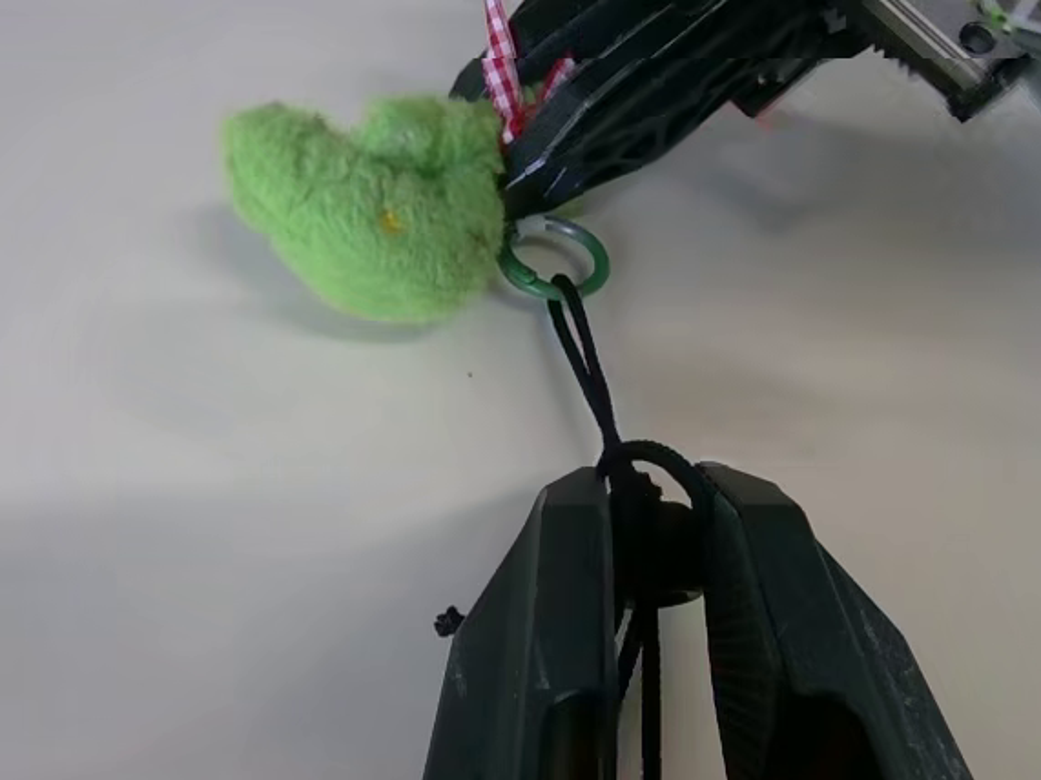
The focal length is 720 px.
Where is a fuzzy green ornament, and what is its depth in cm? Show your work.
Location: (383, 210)
Edge pixels: (242, 217), (501, 205)
Size in pixels = sqrt((501 - 242)^2 + (217 - 205)^2) = 259 px
Real size: about 4.3 cm
Depth = focal length * real size / size in pixels = 720 * 4.3 / 259 = 12.0 cm
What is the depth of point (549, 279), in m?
0.148
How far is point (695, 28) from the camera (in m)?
0.128
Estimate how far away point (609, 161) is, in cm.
13.9
